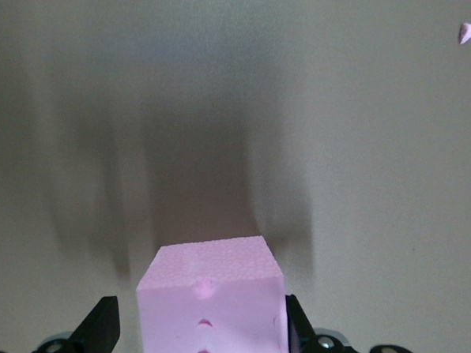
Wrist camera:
Check the distance from my fingertips to the pink block at (211, 317). (in cm) Answer: approx 4.3 centimeters
